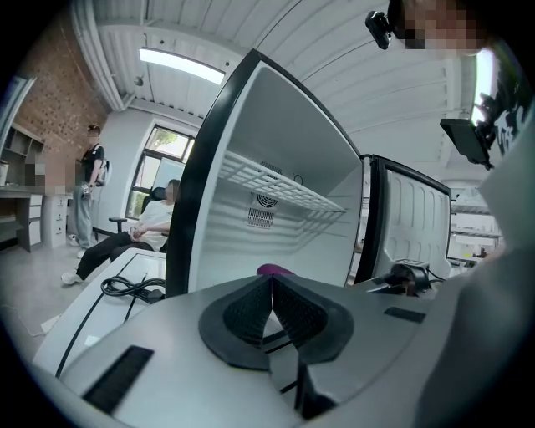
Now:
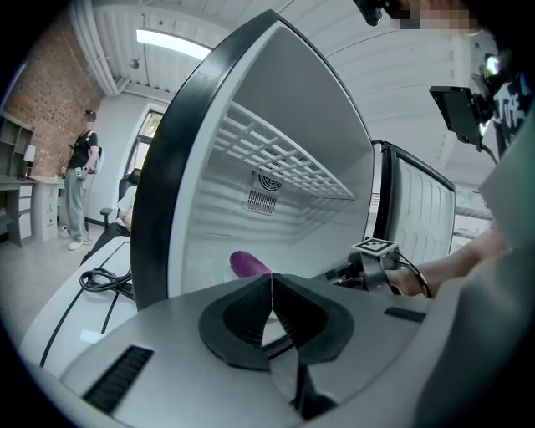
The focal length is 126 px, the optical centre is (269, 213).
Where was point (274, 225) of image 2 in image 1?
[273, 237]
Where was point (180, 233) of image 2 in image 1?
[201, 251]
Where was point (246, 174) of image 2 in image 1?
[245, 194]
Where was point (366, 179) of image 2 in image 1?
[355, 192]
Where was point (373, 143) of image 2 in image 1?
[361, 157]
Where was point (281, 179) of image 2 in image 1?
[276, 197]
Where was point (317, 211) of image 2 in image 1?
[312, 223]
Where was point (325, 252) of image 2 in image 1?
[321, 261]
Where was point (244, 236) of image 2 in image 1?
[246, 248]
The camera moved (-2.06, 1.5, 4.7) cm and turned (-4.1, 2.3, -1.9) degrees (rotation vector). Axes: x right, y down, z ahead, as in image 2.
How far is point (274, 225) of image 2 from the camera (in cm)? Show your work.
Match in image 1: (273, 237)
Lens distortion: small
With the camera's turn undone = (273, 237) rotated by (4.1, -2.3, 1.9) degrees = (267, 228)
Parallax in x = 267 − 274 = -7 px, too small to triangulate
Depth by eye ≈ 37.8 cm
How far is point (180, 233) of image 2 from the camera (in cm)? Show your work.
Match in image 1: (201, 251)
Lens distortion: too large to triangulate
Depth by eye ≈ 6.1 cm
